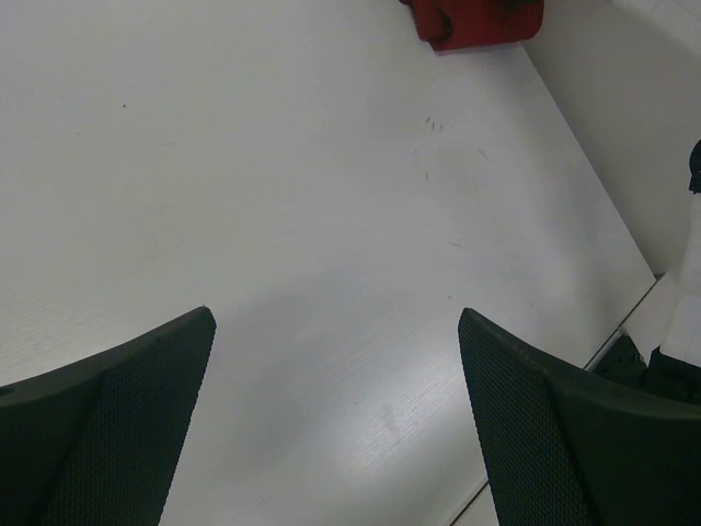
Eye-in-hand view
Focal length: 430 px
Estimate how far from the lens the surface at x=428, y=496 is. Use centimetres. 44.7 centimetres
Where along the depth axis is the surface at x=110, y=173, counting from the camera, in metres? 0.387 metres
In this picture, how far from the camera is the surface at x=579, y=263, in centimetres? 65.6 centimetres
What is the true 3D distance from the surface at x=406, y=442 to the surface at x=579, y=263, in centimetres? 40.5 centimetres
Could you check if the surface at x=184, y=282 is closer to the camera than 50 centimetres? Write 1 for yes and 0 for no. 1
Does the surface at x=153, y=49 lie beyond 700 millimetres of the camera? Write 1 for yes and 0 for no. 0
